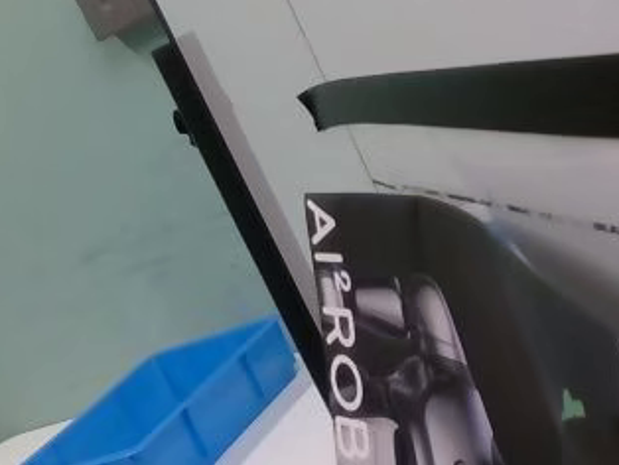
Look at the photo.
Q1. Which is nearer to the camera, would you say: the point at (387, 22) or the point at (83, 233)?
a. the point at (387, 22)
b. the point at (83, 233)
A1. a.

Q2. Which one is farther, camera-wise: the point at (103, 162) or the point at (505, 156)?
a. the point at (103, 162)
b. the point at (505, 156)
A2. a.

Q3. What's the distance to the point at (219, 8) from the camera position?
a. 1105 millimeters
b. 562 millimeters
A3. b.

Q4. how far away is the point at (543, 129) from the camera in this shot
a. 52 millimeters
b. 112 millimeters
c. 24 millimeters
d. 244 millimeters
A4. d.

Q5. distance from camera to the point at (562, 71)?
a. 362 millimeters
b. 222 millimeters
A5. b.

